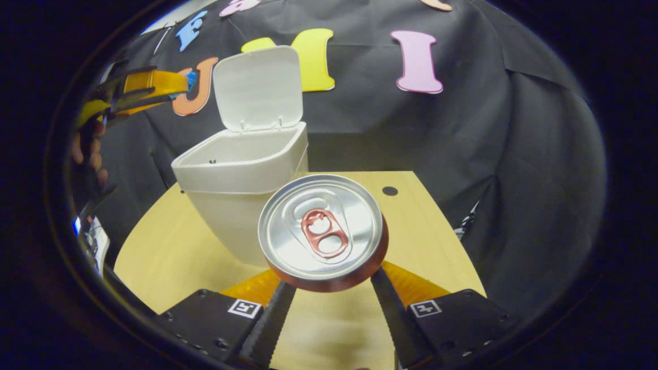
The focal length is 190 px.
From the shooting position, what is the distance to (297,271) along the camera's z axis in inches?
3.04

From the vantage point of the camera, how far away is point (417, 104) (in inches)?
19.57

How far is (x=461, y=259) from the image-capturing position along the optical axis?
312 mm

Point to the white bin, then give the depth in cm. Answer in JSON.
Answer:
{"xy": [239, 170], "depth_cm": 19.0}

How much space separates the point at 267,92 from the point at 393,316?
38.8 centimetres

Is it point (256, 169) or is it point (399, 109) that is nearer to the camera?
point (256, 169)

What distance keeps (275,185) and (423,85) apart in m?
0.568

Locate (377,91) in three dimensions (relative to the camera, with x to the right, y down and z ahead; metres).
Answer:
(0.152, -0.343, 0.497)

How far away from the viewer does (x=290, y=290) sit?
0.105m

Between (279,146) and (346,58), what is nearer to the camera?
(279,146)

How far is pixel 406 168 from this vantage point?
0.654 meters

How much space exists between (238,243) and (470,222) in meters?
1.051

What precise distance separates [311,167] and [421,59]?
24.01 inches

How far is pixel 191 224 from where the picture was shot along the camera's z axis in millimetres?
439

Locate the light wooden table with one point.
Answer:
(160,252)

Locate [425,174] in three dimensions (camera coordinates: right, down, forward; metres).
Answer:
(0.384, -0.047, 0.652)

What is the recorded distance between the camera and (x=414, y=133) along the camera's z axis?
0.567m

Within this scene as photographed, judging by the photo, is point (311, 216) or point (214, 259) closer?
point (311, 216)

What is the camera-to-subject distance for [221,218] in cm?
24.5

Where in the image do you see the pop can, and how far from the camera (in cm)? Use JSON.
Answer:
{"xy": [321, 232], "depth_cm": 8.7}
